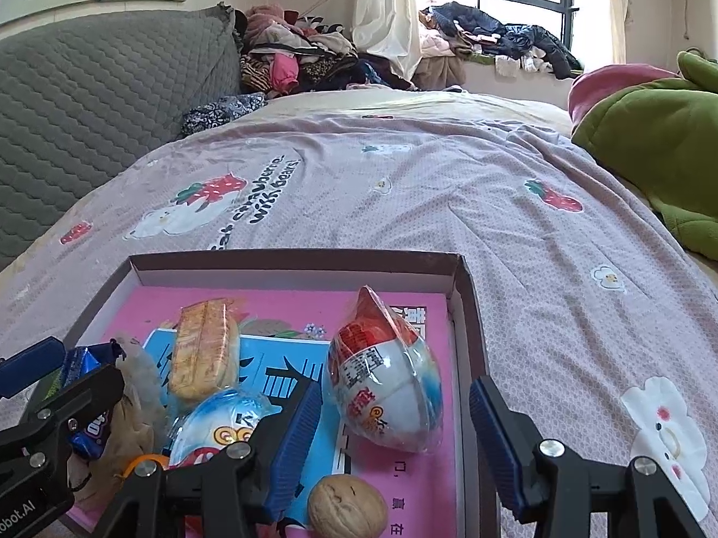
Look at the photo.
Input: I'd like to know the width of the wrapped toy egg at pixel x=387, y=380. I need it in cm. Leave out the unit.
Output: 4.6
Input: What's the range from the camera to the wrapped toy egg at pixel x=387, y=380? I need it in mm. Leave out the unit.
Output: 128
